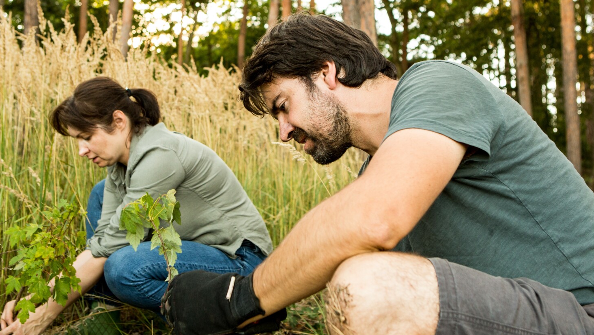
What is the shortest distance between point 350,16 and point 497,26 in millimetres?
8207

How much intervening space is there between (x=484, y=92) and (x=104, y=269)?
5.40ft

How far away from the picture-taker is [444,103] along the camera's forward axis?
1.20m

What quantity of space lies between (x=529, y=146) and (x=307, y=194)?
2.63 m

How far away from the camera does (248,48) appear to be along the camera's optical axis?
63.8 feet

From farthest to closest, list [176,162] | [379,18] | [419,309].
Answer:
[379,18] > [176,162] > [419,309]

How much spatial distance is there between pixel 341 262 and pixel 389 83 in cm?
68

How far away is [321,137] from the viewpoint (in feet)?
5.35

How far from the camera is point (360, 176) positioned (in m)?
1.21

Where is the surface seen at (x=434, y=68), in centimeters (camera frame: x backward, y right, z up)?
(-130, 31, 23)

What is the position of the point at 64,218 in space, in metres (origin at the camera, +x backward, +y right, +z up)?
(-2.00, -0.83, -0.18)

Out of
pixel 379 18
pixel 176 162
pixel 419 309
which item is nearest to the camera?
pixel 419 309

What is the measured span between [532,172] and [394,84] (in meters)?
0.53

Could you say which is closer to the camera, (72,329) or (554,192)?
(554,192)

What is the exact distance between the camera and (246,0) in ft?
49.8

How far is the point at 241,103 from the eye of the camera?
4214mm

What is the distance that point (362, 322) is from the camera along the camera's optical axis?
1.13 meters

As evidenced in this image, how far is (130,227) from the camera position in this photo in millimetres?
1686

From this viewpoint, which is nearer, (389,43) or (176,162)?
(176,162)

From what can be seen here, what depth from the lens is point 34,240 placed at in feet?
6.04

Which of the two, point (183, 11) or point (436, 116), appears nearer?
point (436, 116)

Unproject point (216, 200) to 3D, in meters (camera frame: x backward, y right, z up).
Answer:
(-2.42, -0.34, -0.14)

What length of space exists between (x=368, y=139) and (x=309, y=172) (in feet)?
8.17
